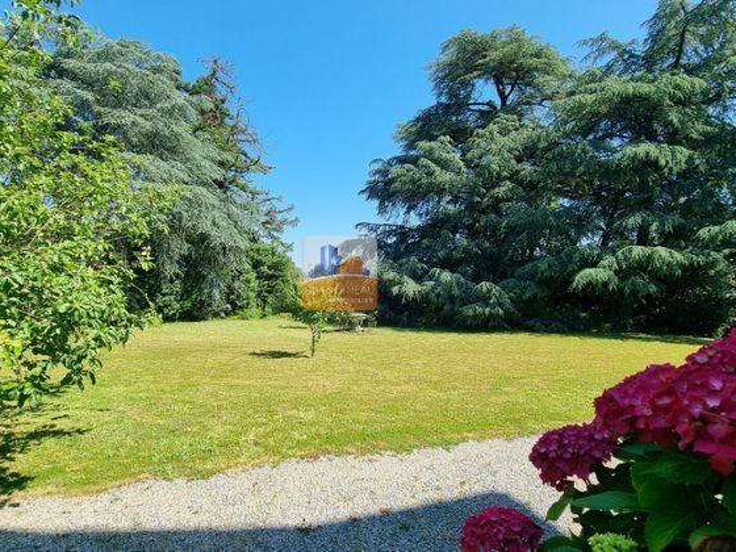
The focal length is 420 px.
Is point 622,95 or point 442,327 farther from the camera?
point 442,327

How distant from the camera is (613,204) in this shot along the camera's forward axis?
15.3 metres

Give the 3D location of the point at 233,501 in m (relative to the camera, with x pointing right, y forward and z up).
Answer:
(-0.94, 2.86, -1.56)

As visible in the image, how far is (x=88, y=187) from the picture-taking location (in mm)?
3112

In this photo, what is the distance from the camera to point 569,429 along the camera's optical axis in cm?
141

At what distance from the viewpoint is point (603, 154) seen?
47.1 ft

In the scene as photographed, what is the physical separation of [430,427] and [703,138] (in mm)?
15032

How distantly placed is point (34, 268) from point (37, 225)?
0.52m

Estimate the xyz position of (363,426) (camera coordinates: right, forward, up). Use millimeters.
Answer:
(-63, 4424, -1571)

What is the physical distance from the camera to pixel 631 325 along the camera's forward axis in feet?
50.8

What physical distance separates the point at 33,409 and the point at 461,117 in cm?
1778

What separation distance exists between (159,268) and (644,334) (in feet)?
54.9

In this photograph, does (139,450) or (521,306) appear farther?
(521,306)

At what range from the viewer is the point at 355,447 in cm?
385

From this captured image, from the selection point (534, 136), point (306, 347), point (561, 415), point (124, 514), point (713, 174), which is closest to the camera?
point (124, 514)

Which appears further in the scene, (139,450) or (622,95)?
(622,95)

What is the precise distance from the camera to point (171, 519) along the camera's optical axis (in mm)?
2602

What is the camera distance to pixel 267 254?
20185 millimetres

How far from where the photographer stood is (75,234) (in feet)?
10.1

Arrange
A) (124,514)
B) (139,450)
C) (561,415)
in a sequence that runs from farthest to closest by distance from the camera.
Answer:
(561,415), (139,450), (124,514)

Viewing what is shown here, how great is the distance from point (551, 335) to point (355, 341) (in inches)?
256

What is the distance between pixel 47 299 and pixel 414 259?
14.2 metres

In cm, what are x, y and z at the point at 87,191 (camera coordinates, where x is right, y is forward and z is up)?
(-216, 311, 65)
